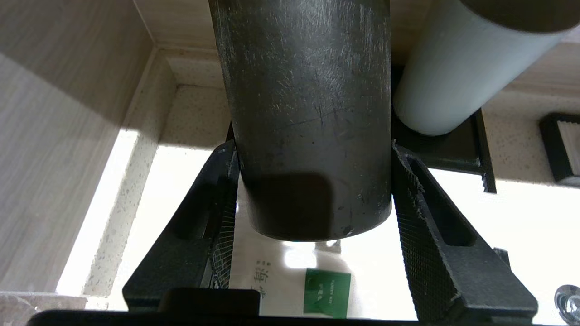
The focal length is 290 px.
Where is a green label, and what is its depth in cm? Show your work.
Position in the image: (327, 285)
Opposite edges: (304, 291), (348, 296)
Size in the image = sqrt((348 - 304)^2 + (296 - 291)^2) = 44 px
Physical size: about 2.8 cm
Distance from the camera = focal length * physical size / size in the image = 290 * 2.8 / 44 = 18.5 cm
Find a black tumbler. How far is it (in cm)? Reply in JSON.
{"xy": [305, 49], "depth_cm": 8.7}
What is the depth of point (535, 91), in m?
0.30
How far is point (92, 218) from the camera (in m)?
0.23
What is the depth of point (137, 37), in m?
0.27
